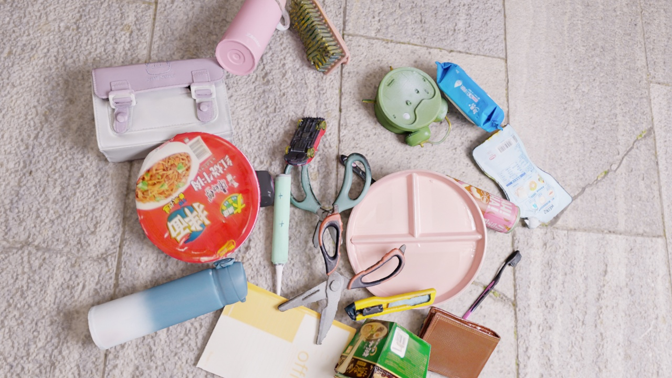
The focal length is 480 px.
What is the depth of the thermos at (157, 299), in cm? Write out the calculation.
Opposite edges: (89, 330), (246, 276)
Physical size across the line of sight ≈ 24.0 cm
Apparent size = √((246 − 89)² + (330 − 276)²) = 166 px
Distance = focal length × physical size ÷ apparent size = 480 × 24.0 ÷ 166 = 69.4 cm
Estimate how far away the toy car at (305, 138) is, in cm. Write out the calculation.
Opposite edges: (316, 117), (294, 165)
Physical size across the line of sight ≈ 8.9 cm
Apparent size = √((316 − 294)² + (165 − 117)²) = 53 px
Distance = focal length × physical size ÷ apparent size = 480 × 8.9 ÷ 53 = 80.6 cm
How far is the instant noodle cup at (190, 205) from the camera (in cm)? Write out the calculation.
Opposite edges: (197, 131), (197, 262)
Physical size across the line of sight ≈ 19.8 cm
Apparent size = 262 − 131 = 131 px
Distance = focal length × physical size ÷ apparent size = 480 × 19.8 ÷ 131 = 72.5 cm
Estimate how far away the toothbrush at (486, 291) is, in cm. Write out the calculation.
Opposite edges: (519, 251), (465, 319)
Physical size across the line of sight ≈ 15.3 cm
Apparent size = √((519 − 465)² + (319 − 251)²) = 87 px
Distance = focal length × physical size ÷ apparent size = 480 × 15.3 ÷ 87 = 84.4 cm
